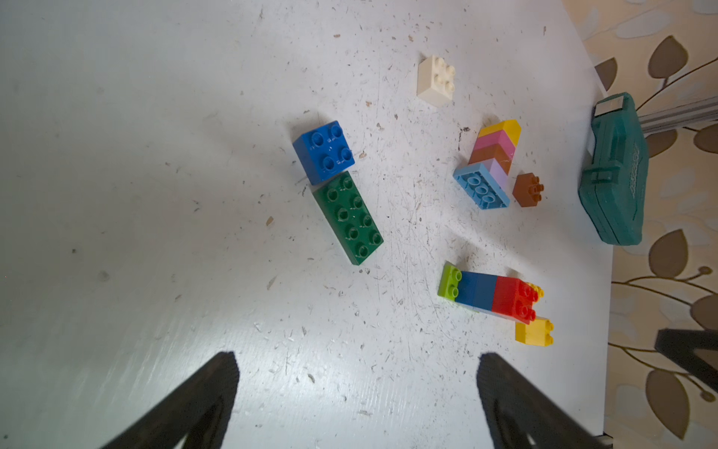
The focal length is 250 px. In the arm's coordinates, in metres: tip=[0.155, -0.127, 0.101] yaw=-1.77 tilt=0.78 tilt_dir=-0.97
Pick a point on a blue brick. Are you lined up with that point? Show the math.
Blue brick: pixel (324, 152)
Going straight down, the gripper lands at: (281, 310)
Offset right in the picture: about 0.021 m
Offset up in the picture: about 0.101 m
Picture right, in the arm's axes = (cos(yaw), sin(yaw)) = (cos(-1.77), sin(-1.77)) = (-0.198, -0.980)
Picture up, in the arm's axes = (-sin(yaw), cos(yaw)) = (0.980, -0.198)
Move = offset right * picture right + offset up * picture up = 0.021 * (-0.198, -0.980) + 0.101 * (0.980, -0.198) = (0.095, -0.041) m
New position = tip + move = (0.155, -0.127) + (0.095, -0.041) = (0.250, -0.168) m
Distance to move = sqrt(0.095^2 + (-0.041)^2) = 0.103 m
Lined up (within 0.02 m)? 0.103 >= 0.02, so no
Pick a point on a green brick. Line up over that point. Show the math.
Green brick: pixel (347, 217)
Going straight down, the gripper lands at: (281, 310)
Offset right in the picture: about 0.044 m
Offset up in the picture: about 0.060 m
Picture right, in the arm's axes = (cos(yaw), sin(yaw)) = (cos(-1.77), sin(-1.77)) = (-0.198, -0.980)
Picture up, in the arm's axes = (-sin(yaw), cos(yaw)) = (0.980, -0.198)
Move = offset right * picture right + offset up * picture up = 0.044 * (-0.198, -0.980) + 0.060 * (0.980, -0.198) = (0.050, -0.055) m
New position = tip + move = (0.155, -0.127) + (0.050, -0.055) = (0.205, -0.182) m
Distance to move = sqrt(0.050^2 + (-0.055)^2) = 0.074 m
Lined up to begin with (within 0.02 m)? 0.074 >= 0.02, so no
